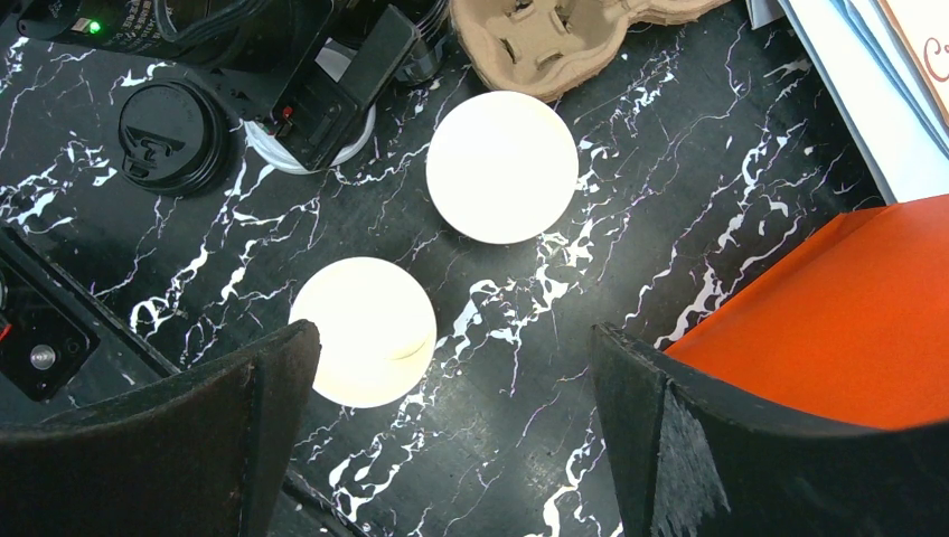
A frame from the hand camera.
<question>Left/right offset of the cardboard cup carrier at pixel <548, 39> with respect to the end effector?
a: left 6.6 cm
b: right 6.6 cm</question>
<answer>b</answer>
<question>How much do the fingers need to go left or right to get in line with the black lid at pixel <168, 134>?
a: right 22.1 cm
b: left 22.1 cm</question>
<answer>b</answer>
<question>What about the orange block at pixel <828, 313>, within 9.9 cm of the jaw tips?
a: No
b: Yes</question>
<answer>a</answer>
<question>What is the remaining forward travel for the fingers to reach the cardboard cup carrier at pixel <548, 39>?
a: 27.8 cm
b: 15.2 cm</question>
<answer>a</answer>
<question>Robot, how far forward along the gripper's pointing direction is the black lid at pixel <168, 134> from your fingertips?
a: 15.6 cm
b: 10.4 cm
c: 23.5 cm</question>
<answer>c</answer>
